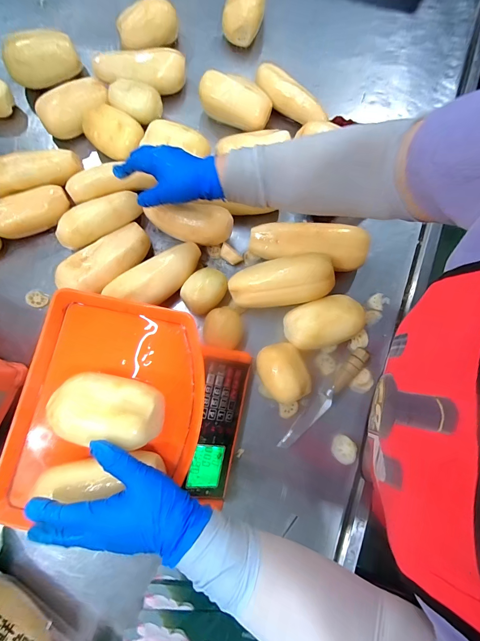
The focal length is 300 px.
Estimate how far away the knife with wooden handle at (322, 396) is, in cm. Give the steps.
Edge pixels: (366, 349), (281, 448)
True span ~ 20.6 cm
Apparent span = sqrt((366 - 281)**2 + (448 - 349)**2) = 130 px
Distance from the camera = focal length * true span / apparent span = 300 * 20.6 / 130 = 47.5 cm
